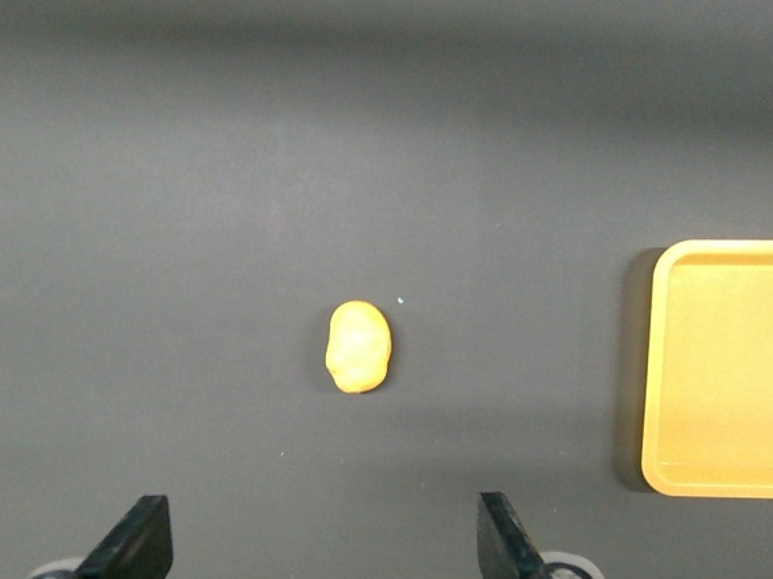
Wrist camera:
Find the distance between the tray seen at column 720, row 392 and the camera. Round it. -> about 22 in
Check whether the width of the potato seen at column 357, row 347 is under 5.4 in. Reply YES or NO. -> YES
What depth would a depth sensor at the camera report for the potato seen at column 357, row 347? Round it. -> about 20 in
